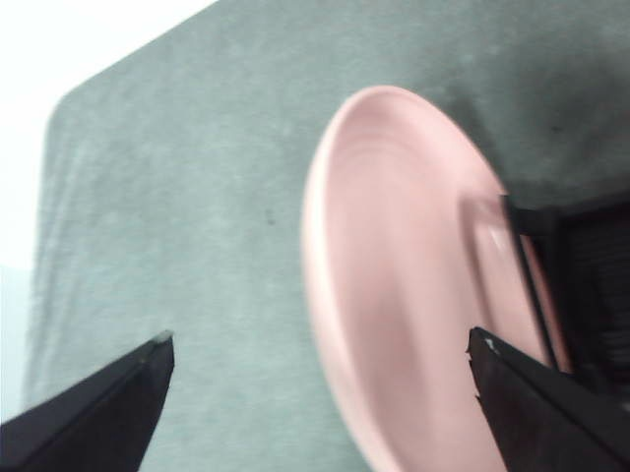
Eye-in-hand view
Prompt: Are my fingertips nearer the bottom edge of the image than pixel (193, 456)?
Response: No.

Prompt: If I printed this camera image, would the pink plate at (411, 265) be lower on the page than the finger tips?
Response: No.

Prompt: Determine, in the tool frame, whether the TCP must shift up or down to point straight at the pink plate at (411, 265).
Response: Down.

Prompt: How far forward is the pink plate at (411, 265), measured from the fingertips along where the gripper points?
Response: 4.1 in.

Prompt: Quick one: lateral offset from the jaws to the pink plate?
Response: 1.8 in to the right.

